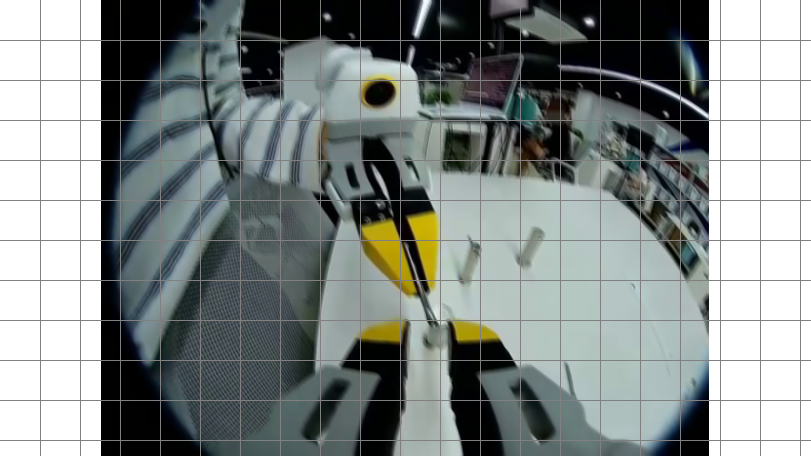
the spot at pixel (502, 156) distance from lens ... 172.1 centimetres
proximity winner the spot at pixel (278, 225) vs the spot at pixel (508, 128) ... the spot at pixel (278, 225)
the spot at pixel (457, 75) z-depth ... 397.9 centimetres
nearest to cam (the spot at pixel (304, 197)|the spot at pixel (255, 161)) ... the spot at pixel (255, 161)
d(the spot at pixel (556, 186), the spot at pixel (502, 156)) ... 132.2 centimetres
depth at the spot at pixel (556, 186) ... 57.4 centimetres
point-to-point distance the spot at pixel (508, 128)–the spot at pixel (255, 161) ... 191.1 centimetres
